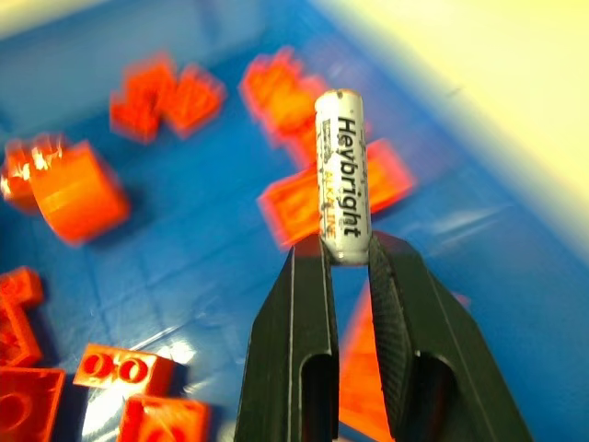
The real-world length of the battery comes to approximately 5.0 centimeters.
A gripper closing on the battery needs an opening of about 1.4 centimeters.
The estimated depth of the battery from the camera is 10.0 centimeters.
